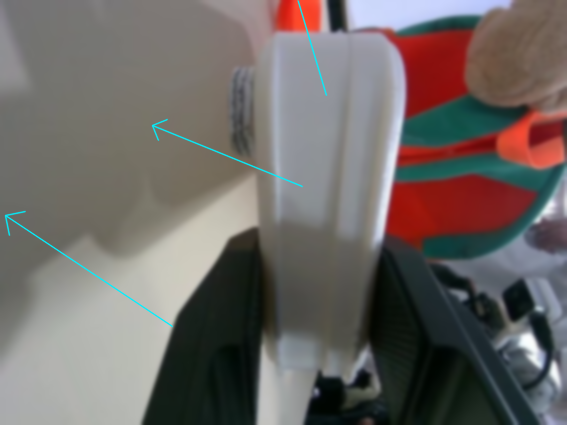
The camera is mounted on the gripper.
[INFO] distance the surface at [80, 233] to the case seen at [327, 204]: 3.4in
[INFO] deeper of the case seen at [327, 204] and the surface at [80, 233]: the surface at [80, 233]
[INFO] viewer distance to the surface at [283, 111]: 2.6in
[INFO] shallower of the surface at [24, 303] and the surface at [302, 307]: the surface at [302, 307]
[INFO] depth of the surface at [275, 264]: 2.8in
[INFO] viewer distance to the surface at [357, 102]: 2.5in
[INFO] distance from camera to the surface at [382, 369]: 2.8in
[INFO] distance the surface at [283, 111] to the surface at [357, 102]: 0.5in
